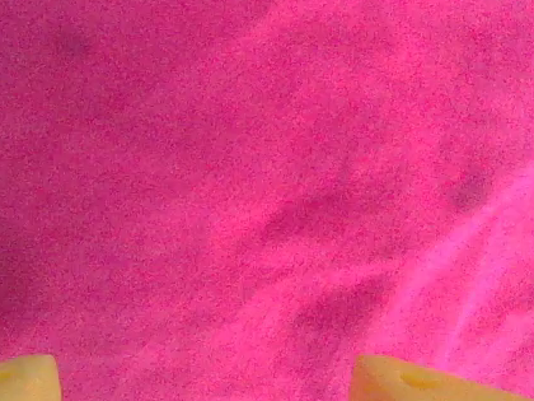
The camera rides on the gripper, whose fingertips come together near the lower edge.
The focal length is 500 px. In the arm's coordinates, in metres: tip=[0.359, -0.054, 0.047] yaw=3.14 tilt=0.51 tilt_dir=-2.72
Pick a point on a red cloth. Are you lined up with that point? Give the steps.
Red cloth: pixel (206, 147)
Spot straight below the gripper: (164, 337)
Error right in the picture ≈ 0.011 m
Error up in the picture ≈ 0.041 m
Picture right, in the arm's axes = (cos(yaw), sin(yaw)) = (cos(3.14), sin(3.14)) = (-1.000, 0.002)
Picture up, in the arm's axes = (-sin(yaw), cos(yaw)) = (-0.002, -1.000)
Move = error right · picture right + error up · picture up = 0.011 · (-1.000, 0.002) + 0.041 · (-0.002, -1.000) = (-0.011, -0.041) m
Target = tip + move = (0.359, -0.054) + (-0.011, -0.041) = (0.348, -0.095) m
Distance to move = √((-0.011)² + (-0.041)²) = 0.042 m
Lined up (within 0.02 m)? 0.042 ≥ 0.02, so no
